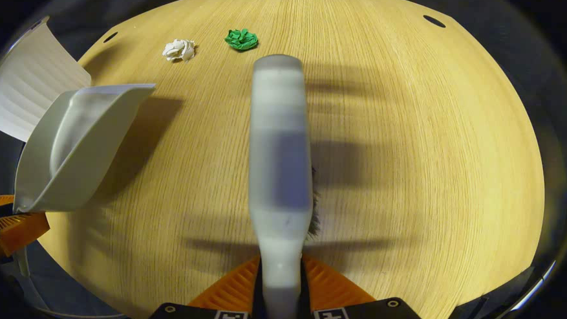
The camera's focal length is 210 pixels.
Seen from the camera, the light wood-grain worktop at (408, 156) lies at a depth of 168 mm.
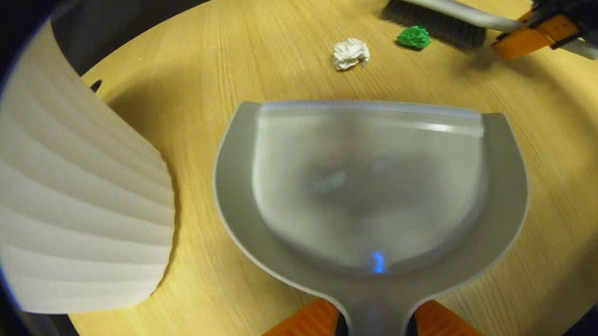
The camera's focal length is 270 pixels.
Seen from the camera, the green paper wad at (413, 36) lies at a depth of 222 mm.
